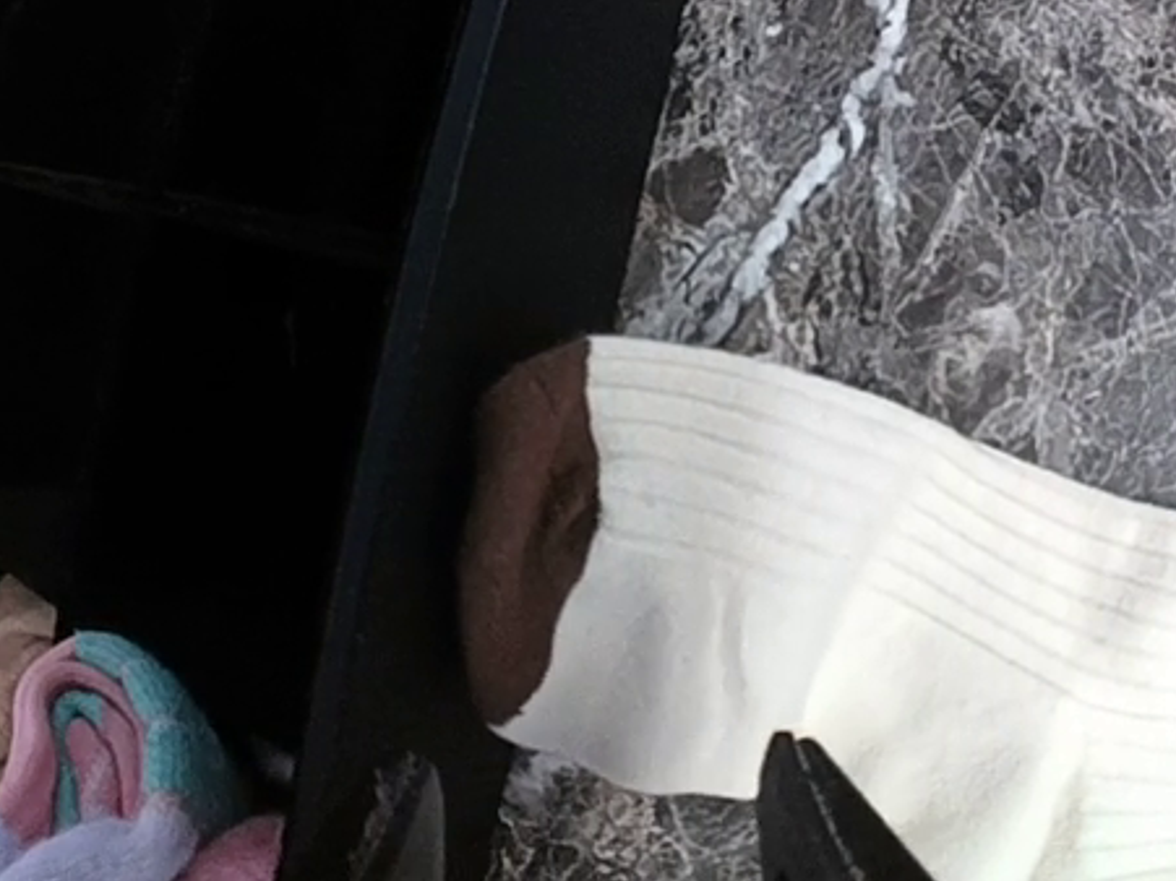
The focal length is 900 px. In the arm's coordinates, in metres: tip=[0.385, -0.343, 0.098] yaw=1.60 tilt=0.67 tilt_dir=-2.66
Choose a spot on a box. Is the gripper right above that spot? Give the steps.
Box: pixel (528, 204)
Where the gripper would land: (699, 686)
Offset right in the image: about -0.019 m
Offset up in the image: about 0.078 m
Image right, in the arm's axes = (cos(yaw), sin(yaw)) = (cos(1.60), sin(1.60)) = (-0.029, 1.000)
Image up, in the arm's axes = (-sin(yaw), cos(yaw)) = (-1.000, -0.029)
Move = offset right * image right + offset up * image up = -0.019 * (-0.029, 1.000) + 0.078 * (-1.000, -0.029) = (-0.077, -0.021) m
Goal = tip + move = (0.385, -0.343) + (-0.077, -0.021) = (0.308, -0.364) m
Distance to move = sqrt((-0.077)^2 + (-0.021)^2) = 0.080 m
Lined up (within 0.02 m)? 0.080 >= 0.02, so no
